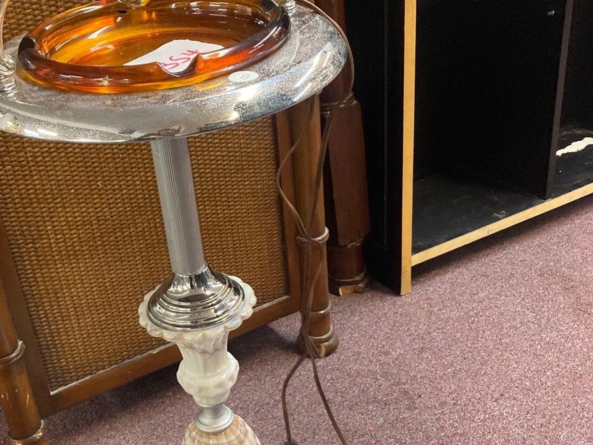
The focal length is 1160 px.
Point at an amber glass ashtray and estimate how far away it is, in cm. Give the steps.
Position in the image: (153, 41)
Edges: (18, 58), (289, 23)
Size in the image = √((289 - 18)² + (58 - 23)²) = 273 px
Real size ≈ 19.7 cm
Distance from the camera = focal length × real size / size in the image = 1160 × 19.7 / 273 = 83.7 cm
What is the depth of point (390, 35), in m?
1.279
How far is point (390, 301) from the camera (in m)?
1.438
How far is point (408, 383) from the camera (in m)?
1.281
